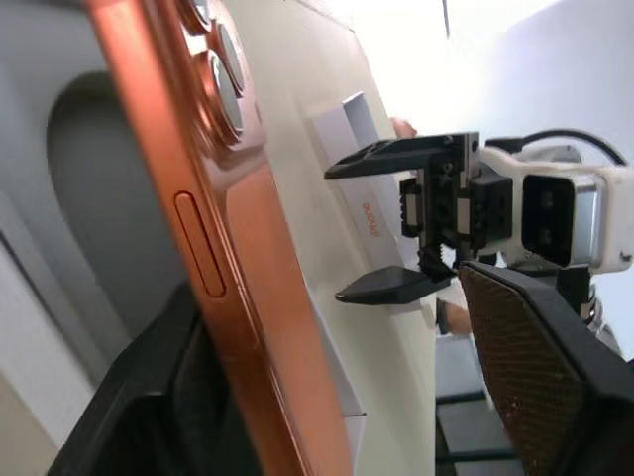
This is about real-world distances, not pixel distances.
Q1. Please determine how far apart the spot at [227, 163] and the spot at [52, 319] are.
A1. 0.045 m.

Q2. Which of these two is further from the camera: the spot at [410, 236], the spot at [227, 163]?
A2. The spot at [410, 236].

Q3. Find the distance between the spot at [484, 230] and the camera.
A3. 0.207 m.

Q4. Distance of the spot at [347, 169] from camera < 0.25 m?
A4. Yes.

